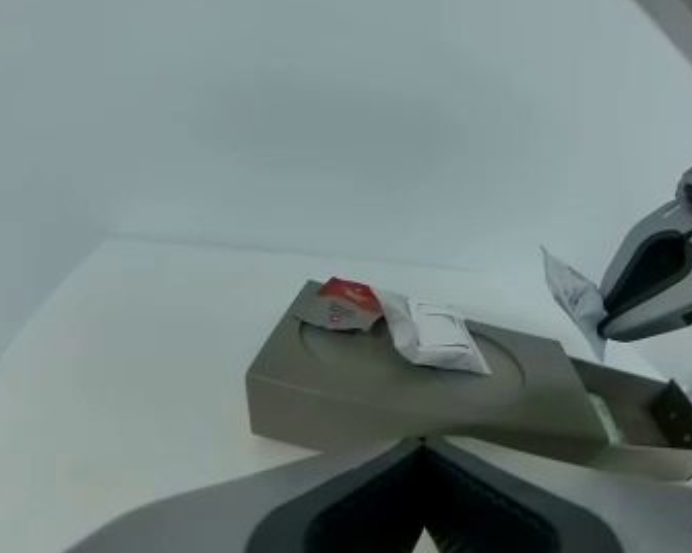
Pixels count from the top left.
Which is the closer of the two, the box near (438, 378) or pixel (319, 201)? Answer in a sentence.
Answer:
In this photo, of the box near (438, 378) and pixel (319, 201), the one closer to the camera is the box near (438, 378).
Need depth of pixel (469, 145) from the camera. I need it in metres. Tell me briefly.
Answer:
The range from the camera to pixel (469, 145) is 0.417 m.
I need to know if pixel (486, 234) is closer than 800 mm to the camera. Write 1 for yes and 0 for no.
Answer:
1
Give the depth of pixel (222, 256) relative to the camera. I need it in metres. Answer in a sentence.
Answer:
In this image, the depth of pixel (222, 256) is roughly 0.427 m.
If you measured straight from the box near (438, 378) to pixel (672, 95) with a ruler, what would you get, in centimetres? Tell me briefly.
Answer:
Straight-line distance, the box near (438, 378) to pixel (672, 95): 75.3 cm.
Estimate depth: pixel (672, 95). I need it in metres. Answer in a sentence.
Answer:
In this image, the depth of pixel (672, 95) is roughly 0.365 m.
